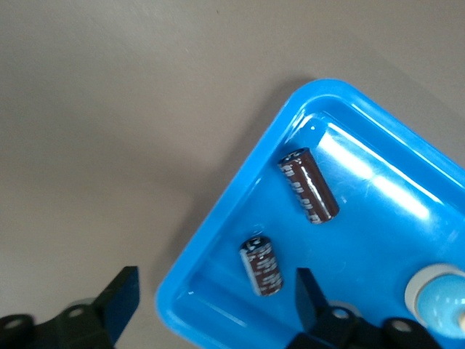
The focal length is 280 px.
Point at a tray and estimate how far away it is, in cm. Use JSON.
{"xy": [397, 190], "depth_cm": 25.6}
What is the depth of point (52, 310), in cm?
29.2
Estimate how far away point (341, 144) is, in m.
0.248
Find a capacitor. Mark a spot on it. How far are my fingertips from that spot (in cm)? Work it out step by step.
Where the fingertips would meet: pixel (217, 284), depth ≈ 16.4 cm
Capacitor: pixel (301, 170), depth ≈ 22.5 cm
Ahead = object depth - fingertip depth = 22.5 - 16.4 = 6.1 cm
Right of the fingertips ≈ 6.3 cm
Down from the fingertips ≈ -6.8 cm
Straight-line distance = √(ahead² + right² + down²) = √(6.1² + 6.3² + (-6.8)²) = 11.1 cm
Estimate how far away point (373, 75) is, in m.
0.238
